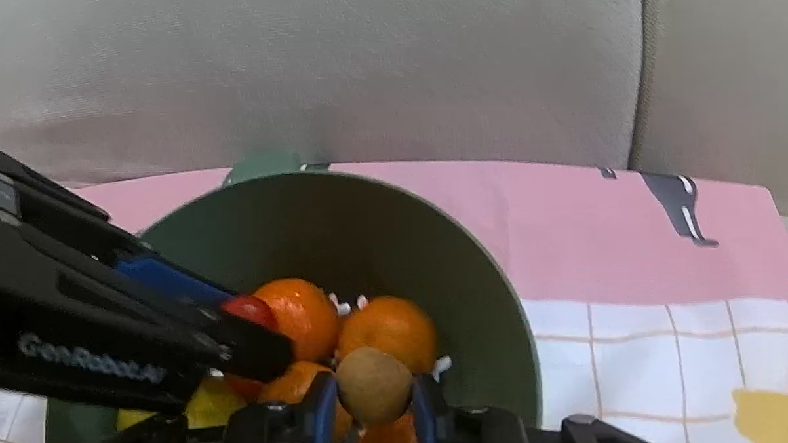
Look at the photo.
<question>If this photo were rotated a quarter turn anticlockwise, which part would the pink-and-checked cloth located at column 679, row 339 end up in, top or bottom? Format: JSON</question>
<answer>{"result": "top"}</answer>
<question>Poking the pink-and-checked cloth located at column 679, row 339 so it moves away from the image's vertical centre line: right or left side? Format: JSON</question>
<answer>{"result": "left"}</answer>
